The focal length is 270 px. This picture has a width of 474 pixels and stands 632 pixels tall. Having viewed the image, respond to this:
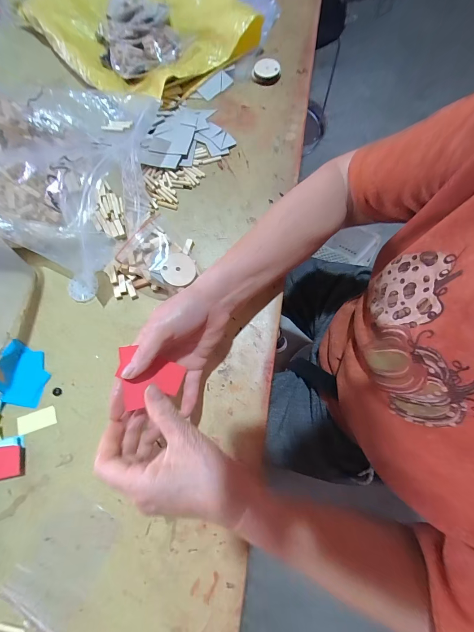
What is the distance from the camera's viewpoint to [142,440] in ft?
0.884

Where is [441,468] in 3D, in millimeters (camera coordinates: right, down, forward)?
(160, 120, 215)

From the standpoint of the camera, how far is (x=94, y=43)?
465 millimetres

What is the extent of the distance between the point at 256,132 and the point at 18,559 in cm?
63.6

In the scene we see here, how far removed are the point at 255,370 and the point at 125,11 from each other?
0.607 meters

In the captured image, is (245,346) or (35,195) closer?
(245,346)

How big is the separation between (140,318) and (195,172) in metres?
0.234

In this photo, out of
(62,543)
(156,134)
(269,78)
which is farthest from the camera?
(269,78)

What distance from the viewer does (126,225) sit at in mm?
388

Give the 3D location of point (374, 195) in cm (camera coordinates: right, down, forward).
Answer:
(15.1, -13.3, 30.1)

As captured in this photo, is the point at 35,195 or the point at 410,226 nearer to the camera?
the point at 410,226

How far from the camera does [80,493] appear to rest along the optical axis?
0.306 metres

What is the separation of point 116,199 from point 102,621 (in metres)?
0.490

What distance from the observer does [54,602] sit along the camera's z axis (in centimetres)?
28.0

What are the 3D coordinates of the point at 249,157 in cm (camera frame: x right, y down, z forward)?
(1.9, -24.9, 43.0)

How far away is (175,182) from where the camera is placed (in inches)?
15.91

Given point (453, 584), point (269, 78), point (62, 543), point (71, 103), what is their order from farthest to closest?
point (269, 78)
point (71, 103)
point (62, 543)
point (453, 584)

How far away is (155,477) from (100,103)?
0.440m

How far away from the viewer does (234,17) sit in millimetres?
454

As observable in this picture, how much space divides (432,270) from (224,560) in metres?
0.362

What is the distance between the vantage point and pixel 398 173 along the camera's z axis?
0.274m

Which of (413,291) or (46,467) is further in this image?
(46,467)

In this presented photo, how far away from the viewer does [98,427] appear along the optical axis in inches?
12.91
